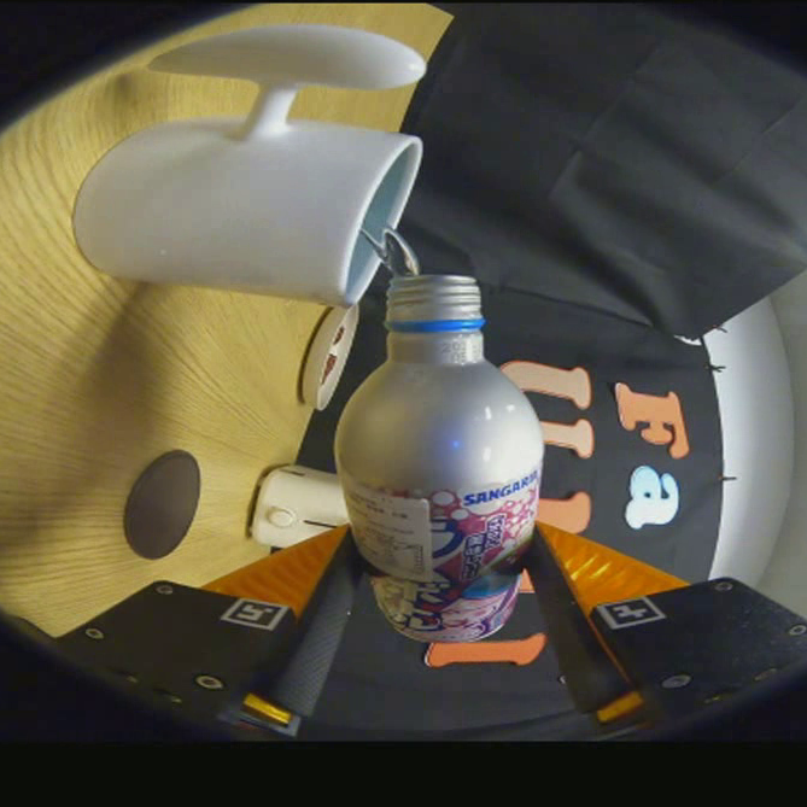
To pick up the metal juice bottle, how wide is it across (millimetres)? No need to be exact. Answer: 60 mm
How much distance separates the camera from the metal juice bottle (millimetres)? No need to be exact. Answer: 98 mm
